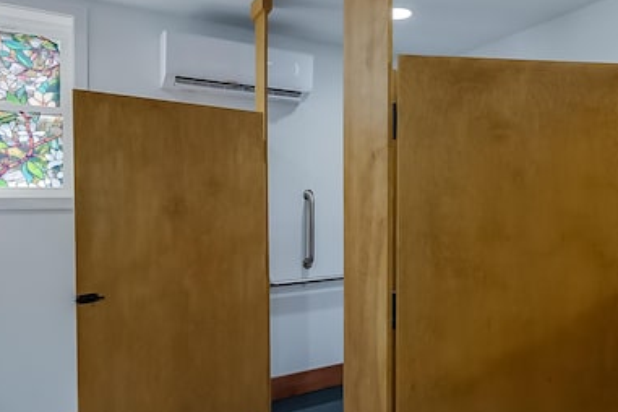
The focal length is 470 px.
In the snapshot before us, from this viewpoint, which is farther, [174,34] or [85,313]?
[174,34]

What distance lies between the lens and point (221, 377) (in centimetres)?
256

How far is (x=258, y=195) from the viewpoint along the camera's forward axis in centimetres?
263

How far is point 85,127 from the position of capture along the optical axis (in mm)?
2155

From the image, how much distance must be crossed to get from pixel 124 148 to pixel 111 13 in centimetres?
101

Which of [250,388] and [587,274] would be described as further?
[250,388]

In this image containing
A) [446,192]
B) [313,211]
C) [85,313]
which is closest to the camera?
[446,192]

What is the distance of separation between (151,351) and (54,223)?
917 millimetres

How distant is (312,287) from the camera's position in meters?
3.39

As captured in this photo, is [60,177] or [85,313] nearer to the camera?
[85,313]

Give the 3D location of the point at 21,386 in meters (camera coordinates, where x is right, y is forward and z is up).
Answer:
(-1.45, 2.65, -0.93)

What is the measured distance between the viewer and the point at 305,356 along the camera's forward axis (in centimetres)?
336

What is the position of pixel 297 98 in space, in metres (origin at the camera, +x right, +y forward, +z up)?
(-0.06, 3.13, 0.72)

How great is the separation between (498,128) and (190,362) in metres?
1.89

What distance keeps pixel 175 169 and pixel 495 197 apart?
1.56 metres

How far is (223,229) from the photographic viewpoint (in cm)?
254

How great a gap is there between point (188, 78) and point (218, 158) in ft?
1.99

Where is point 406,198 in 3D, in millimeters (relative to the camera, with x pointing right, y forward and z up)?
(305, 1415, 23)

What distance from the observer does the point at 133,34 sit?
2.83 meters

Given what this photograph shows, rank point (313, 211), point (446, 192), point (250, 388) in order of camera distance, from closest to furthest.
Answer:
1. point (446, 192)
2. point (250, 388)
3. point (313, 211)

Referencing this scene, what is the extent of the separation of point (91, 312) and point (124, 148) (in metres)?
0.73

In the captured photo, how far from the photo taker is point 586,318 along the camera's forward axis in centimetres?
153

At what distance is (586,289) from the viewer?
1.53 m
